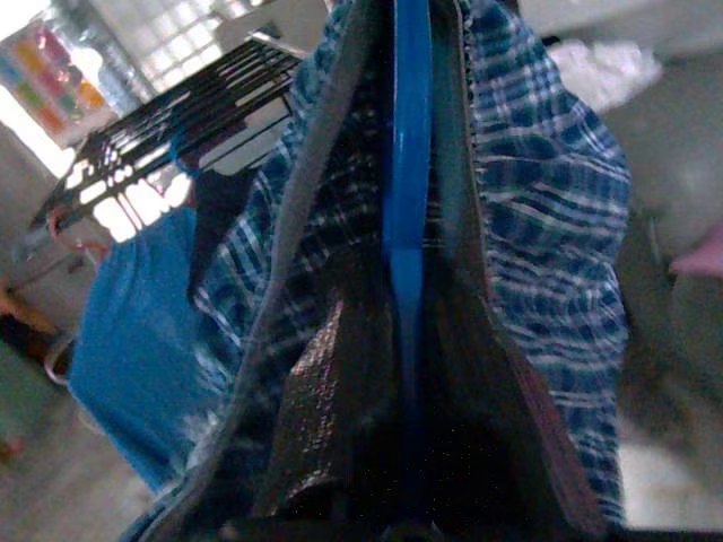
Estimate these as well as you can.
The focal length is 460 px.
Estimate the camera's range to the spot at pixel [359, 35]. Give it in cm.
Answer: 10.0
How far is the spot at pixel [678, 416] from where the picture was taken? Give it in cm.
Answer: 84.4
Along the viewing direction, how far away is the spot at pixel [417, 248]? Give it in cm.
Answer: 8.2
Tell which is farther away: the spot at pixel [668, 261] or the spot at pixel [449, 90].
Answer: spot at pixel [668, 261]
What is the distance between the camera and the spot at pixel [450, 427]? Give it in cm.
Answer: 6.3
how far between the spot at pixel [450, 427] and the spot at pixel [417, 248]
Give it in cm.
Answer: 3.2
